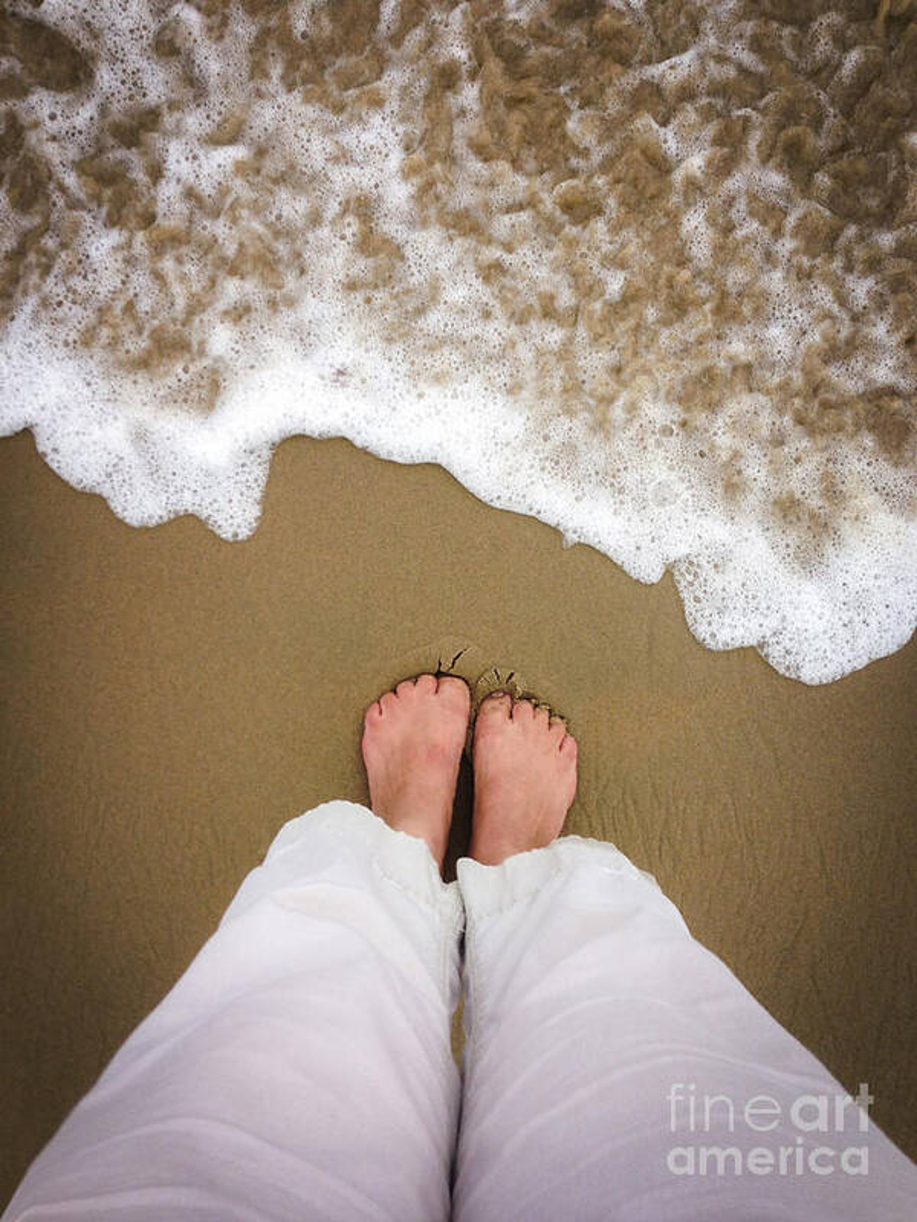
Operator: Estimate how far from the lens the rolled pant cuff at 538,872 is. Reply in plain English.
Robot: Somewhere near 36.6 inches.
